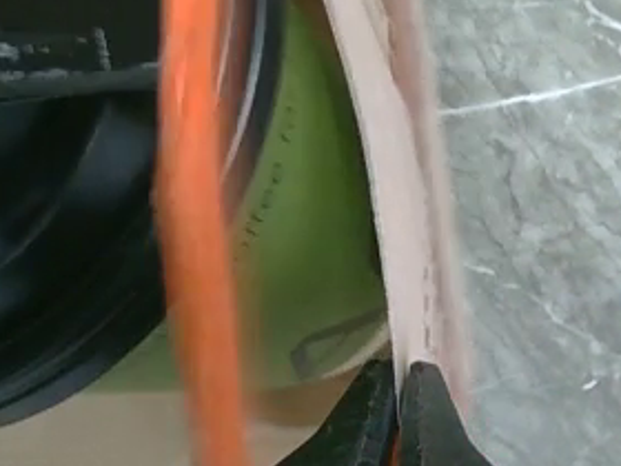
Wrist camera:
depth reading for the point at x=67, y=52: 79 mm
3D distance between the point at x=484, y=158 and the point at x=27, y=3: 377 mm
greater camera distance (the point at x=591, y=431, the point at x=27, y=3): the point at x=591, y=431
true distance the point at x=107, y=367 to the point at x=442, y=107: 347 mm
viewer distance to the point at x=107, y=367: 104 mm
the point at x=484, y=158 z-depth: 435 mm
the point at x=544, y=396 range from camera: 447 mm
